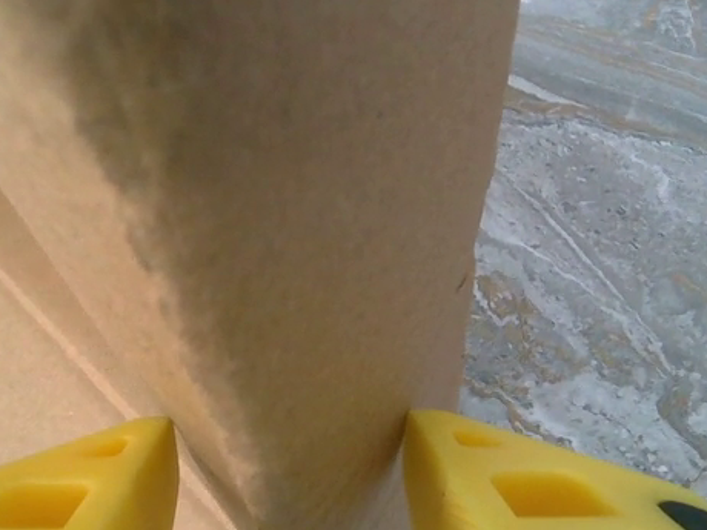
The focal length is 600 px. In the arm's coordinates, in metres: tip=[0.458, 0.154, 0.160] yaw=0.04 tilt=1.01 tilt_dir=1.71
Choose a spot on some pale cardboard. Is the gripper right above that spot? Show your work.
Pale cardboard: at (197, 155)
Where the gripper would land: (290, 441)
Offset right in the image ≈ 0.004 m
Offset up in the image ≈ 0.006 m
Image right, in the arm's axes = (cos(yaw), sin(yaw)) = (cos(0.04), sin(0.04)) = (0.999, 0.040)
Image up, in the arm's axes = (-sin(yaw), cos(yaw)) = (-0.040, 0.999)
Move = offset right * image right + offset up * image up = 0.004 * (0.999, 0.040) + 0.006 * (-0.040, 0.999) = (0.004, 0.006) m
New position = tip + move = (0.458, 0.154) + (0.004, 0.006) = (0.462, 0.160) m
Length of the move = sqrt(0.004^2 + 0.006^2) = 0.007 m
Lined up (within 0.02 m)? 0.007 < 0.02, so yes
